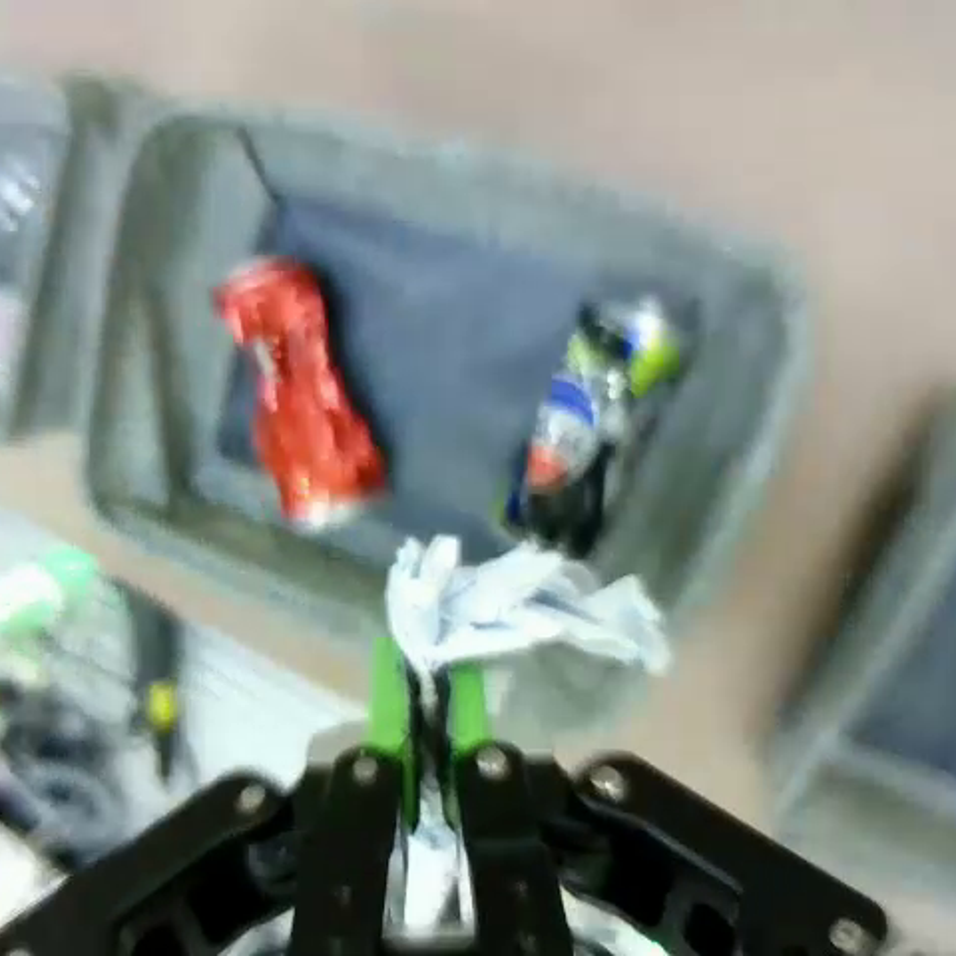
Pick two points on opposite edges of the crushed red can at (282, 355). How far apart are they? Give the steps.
Actual size ≈ 12.5 cm
Edges: (249, 264), (342, 518)
Size in pixels = √((342 − 249)² + (518 − 264)²) = 270 px
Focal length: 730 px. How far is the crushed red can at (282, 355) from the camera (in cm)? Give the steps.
Distance = focal length × actual size / size in pixels = 730 × 12.5 / 270 = 33.8 cm
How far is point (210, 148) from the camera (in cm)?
31.9
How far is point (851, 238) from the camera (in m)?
0.256
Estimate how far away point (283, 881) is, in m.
0.099
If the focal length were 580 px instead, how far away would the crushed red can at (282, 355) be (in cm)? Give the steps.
Distance = focal length × actual size / size in pixels = 580 × 12.5 / 270 = 26.9 cm
